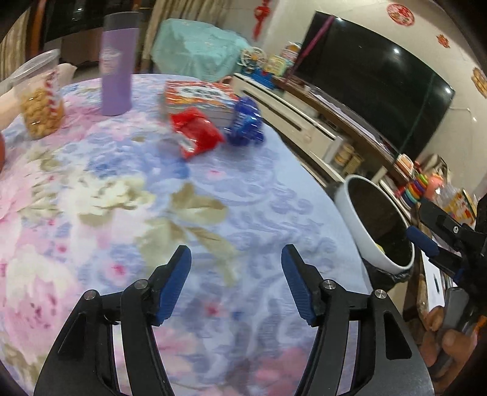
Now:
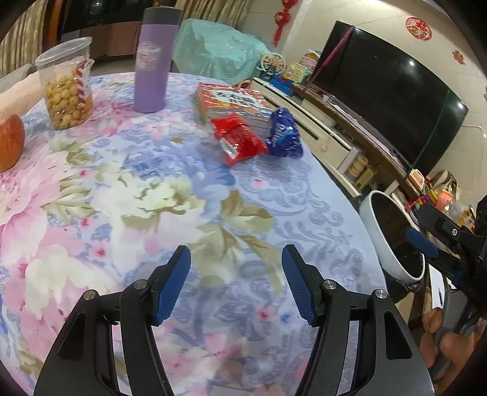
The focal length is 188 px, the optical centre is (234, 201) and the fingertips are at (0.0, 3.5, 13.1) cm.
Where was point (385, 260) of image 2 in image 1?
[366, 250]
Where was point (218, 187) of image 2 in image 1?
[172, 181]
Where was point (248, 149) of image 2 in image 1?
[207, 140]
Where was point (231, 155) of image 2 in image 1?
[188, 149]
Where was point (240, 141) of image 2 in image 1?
[198, 134]
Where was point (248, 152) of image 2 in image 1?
[207, 144]
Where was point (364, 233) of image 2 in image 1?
[339, 220]
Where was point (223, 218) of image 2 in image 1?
[172, 211]
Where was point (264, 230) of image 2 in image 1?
[216, 222]
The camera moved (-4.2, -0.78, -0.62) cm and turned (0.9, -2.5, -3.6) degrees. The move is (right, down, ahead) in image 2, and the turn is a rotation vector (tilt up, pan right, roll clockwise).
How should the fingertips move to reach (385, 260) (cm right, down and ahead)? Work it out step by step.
Same point in image 1: (366, 250)
Lens distortion: too large to triangulate
Depth ≈ 19.8 cm
Right of the camera ≈ 22.1 cm
Down from the camera ≈ 8.7 cm
From the fingertips = (right, down, depth) − fingertips = (22.1, 8.7, 19.8) − (0.0, 3.5, 13.1) = (22.1, 5.2, 6.7) cm
Would closing now pinch that exact spot? no
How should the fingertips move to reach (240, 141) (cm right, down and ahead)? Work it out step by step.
Same point in image 1: (198, 134)
Lens distortion: too large to triangulate
Depth ≈ 24.5 cm
Right of the camera ≈ 0.8 cm
Down from the camera ≈ -8.1 cm
From the fingertips = (right, down, depth) − fingertips = (0.8, -8.1, 24.5) − (0.0, 3.5, 13.1) = (0.8, -11.6, 11.4) cm
Would closing now pinch that exact spot? no
